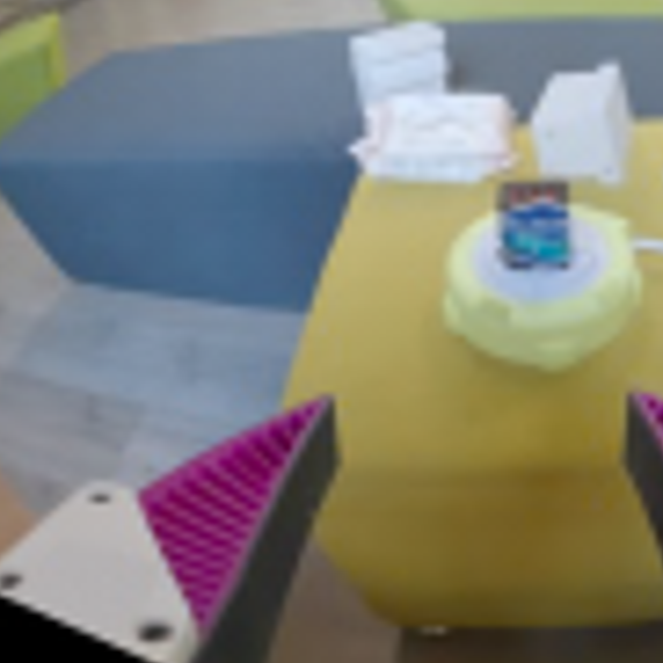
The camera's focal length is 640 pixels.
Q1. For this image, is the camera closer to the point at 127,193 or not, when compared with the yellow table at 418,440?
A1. nope

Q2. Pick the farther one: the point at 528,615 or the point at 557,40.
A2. point at 557,40

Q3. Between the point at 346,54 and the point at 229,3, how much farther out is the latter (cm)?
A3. 212.9

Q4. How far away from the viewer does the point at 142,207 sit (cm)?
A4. 98.7

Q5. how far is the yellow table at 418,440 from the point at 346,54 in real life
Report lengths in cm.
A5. 80.9

